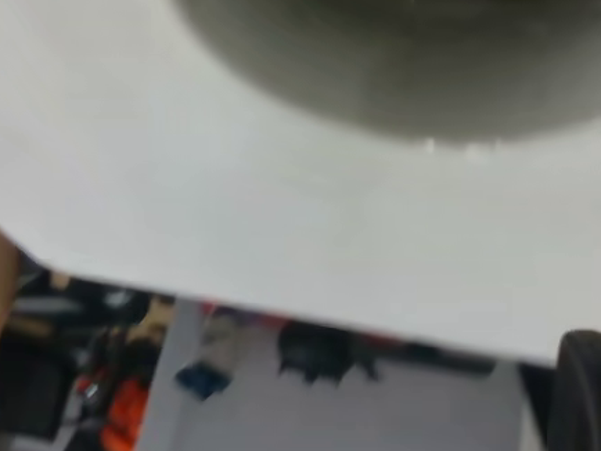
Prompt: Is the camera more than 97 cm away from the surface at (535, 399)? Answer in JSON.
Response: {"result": true}

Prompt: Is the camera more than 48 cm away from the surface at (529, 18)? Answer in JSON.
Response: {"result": false}

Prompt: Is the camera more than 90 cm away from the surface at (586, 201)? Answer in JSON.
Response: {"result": false}

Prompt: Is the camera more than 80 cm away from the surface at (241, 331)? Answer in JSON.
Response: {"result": true}

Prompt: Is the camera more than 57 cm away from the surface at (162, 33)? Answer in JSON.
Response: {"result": false}

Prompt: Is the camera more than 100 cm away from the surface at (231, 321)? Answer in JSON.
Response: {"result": true}

